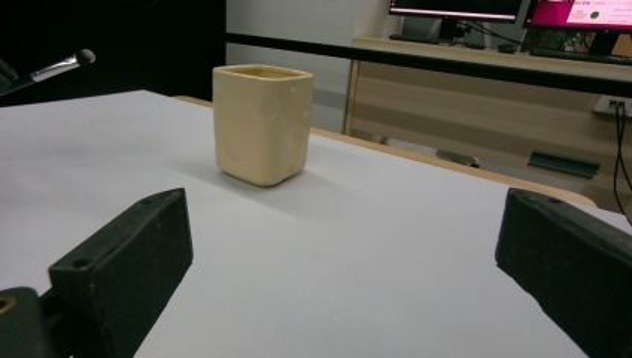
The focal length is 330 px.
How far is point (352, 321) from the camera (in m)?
0.191
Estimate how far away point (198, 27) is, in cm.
152.6
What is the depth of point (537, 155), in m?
1.248
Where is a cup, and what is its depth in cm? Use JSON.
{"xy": [263, 124], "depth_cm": 29.7}
